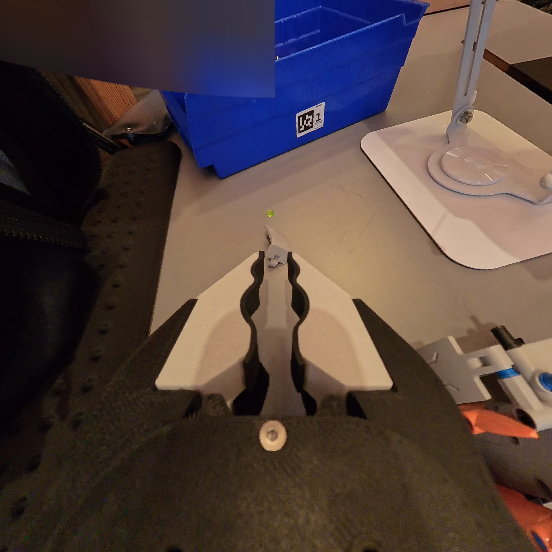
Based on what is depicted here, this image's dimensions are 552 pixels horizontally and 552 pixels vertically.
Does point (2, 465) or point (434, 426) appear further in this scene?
point (2, 465)

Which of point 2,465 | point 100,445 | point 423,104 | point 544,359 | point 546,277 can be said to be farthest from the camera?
point 423,104

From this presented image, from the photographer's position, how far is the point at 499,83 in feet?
1.103

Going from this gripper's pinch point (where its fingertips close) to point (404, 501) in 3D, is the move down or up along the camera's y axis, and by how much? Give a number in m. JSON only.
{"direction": "down", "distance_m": 0.055}

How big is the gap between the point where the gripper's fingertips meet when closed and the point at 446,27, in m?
0.652

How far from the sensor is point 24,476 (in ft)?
0.483

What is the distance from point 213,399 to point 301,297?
5.4cm

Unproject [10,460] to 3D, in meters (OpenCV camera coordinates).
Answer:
(-0.175, 0.122, 0.153)

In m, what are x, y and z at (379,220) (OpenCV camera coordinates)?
(0.108, -0.058, 0.241)

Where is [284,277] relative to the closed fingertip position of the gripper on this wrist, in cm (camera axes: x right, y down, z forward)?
(0.8, 1.6, 6.9)

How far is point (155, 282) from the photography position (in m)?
0.233

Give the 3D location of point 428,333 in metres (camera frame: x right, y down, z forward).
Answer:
(0.119, 0.044, 0.180)

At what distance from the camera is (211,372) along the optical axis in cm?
6.6

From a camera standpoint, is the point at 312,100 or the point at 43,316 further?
the point at 312,100

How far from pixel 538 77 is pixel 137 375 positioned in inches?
22.95

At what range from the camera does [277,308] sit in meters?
0.207

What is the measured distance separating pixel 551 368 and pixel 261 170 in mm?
305

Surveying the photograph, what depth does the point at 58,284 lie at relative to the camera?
18.9 centimetres

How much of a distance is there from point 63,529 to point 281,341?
0.159 metres

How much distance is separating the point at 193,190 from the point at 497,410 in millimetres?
330

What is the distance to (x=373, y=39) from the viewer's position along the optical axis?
0.802 ft

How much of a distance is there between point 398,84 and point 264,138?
0.875ft

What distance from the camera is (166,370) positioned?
67 mm

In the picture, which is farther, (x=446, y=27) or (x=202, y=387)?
(x=446, y=27)

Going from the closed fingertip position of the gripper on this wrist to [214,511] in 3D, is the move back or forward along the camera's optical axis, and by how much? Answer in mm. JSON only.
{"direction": "back", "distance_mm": 113}

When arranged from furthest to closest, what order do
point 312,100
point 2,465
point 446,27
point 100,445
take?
point 446,27 → point 312,100 → point 2,465 → point 100,445

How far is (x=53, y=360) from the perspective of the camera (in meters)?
0.181
